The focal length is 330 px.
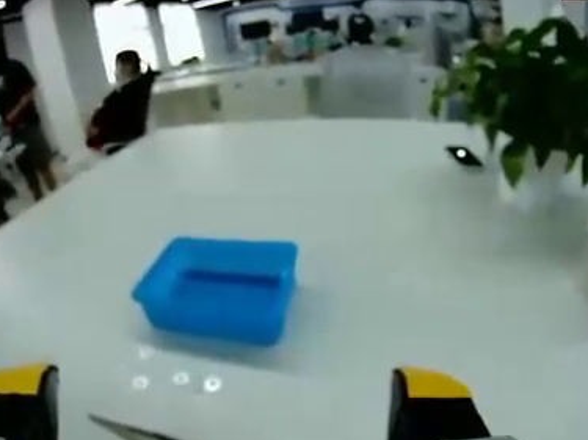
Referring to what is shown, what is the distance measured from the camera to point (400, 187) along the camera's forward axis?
63.2cm

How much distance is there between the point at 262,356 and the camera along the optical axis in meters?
0.32

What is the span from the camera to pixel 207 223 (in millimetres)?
566

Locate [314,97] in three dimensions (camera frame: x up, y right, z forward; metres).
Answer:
(1.073, 0.212, 2.818)

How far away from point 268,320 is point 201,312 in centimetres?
7.1

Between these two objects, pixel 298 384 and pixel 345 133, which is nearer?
pixel 298 384

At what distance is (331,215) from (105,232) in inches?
16.42

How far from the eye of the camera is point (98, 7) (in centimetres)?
362.8

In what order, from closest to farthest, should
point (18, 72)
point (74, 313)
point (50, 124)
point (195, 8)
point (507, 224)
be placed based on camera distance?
1. point (74, 313)
2. point (507, 224)
3. point (18, 72)
4. point (50, 124)
5. point (195, 8)

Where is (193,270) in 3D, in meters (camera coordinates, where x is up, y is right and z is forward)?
(-0.070, -0.136, 0.440)

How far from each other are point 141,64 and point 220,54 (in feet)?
13.19

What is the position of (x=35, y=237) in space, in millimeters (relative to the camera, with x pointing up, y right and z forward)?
(-43, -547, 554)

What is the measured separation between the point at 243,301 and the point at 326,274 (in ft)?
0.38

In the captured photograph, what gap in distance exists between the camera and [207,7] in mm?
4857

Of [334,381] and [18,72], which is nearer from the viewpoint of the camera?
[334,381]

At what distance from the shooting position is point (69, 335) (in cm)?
33.3

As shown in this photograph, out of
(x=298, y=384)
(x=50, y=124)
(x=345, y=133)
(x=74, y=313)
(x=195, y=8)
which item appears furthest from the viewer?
(x=195, y=8)

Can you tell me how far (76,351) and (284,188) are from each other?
0.47 metres

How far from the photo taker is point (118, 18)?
13.355 feet

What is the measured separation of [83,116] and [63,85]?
48.9 cm

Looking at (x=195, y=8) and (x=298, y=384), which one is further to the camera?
(x=195, y=8)

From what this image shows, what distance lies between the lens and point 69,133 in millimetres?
3327

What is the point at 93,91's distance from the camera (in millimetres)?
3392
